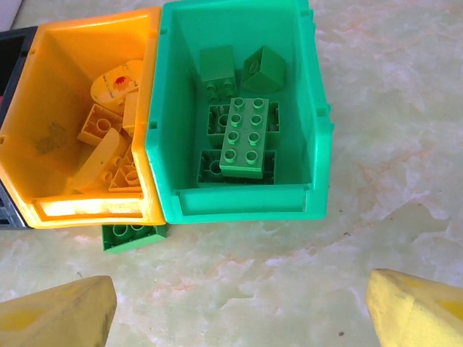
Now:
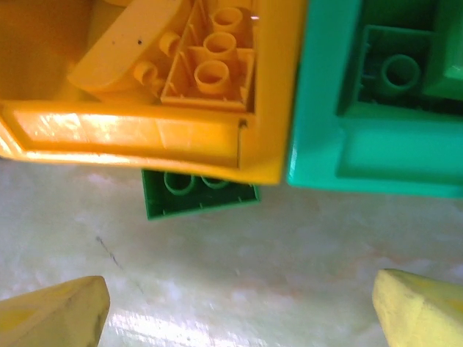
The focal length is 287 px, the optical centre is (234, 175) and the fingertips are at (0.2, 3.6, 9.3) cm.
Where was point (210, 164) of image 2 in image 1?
[131, 217]
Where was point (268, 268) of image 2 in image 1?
[172, 276]
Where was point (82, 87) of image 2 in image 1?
[75, 187]
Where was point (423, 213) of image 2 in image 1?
[249, 234]
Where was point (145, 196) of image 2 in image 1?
[103, 239]
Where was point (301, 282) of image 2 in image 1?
[189, 282]
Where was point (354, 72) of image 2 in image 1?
[196, 169]
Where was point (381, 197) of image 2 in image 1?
[227, 228]
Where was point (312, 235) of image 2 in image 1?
[195, 254]
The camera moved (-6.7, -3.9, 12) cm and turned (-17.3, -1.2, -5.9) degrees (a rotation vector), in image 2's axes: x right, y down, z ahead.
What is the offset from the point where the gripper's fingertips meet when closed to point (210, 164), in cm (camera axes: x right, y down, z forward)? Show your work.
Same point in image 1: (131, 217)
Lens distortion: small
Without the rotation = (131, 217) rotated by (17.3, 1.2, 5.9) degrees = (138, 119)
Shift in x = 138 - 210 = -72 px
Pixels from centre = 138 - 234 = -96 px
Depth = (focal length * move right - pixels from centre * move ahead) / shift = (287 * (-6.7) - (-96) * 12) / (-72) = (-1922.9 - (-1152)) / (-72) = -770.9 / (-72) = 10.7 cm
Right of the camera = (x - centre x) * depth / focal length = (210 - 234) * 10.7 / 287 = -0.9 cm
Down from the camera = (y - centre y) * depth / focal length = (164 - 175) * 10.7 / 287 = -0.4 cm
From the fingertips = (right, down, depth) - fingertips = (-0.9, -0.4, 10.7) - (0.2, 3.6, 9.3) = (-1.1, -4.0, 1.4) cm
Between the fingers? no
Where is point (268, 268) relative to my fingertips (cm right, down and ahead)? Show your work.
Same point in image 1: (172, 276)
Lens distortion: small
Without the rotation = (172, 276) rotated by (17.3, 1.2, 5.9) degrees = (176, 179)
Shift in x = 176 - 268 = -92 px
Pixels from centre = 176 - 234 = -58 px
Depth = (focal length * move right - pixels from centre * move ahead) / shift = (287 * (-6.7) - (-58) * 12) / (-92) = (-1922.9 - (-696)) / (-92) = -1226.9 / (-92) = 13.3 cm
Right of the camera = (x - centre x) * depth / focal length = (268 - 234) * 13.3 / 287 = 1.6 cm
Down from the camera = (y - centre y) * depth / focal length = (268 - 175) * 13.3 / 287 = 4.3 cm
From the fingertips = (right, down, depth) - fingertips = (1.6, 4.3, 13.3) - (0.2, 3.6, 9.3) = (1.4, 0.7, 4.0) cm
Between the fingers? no
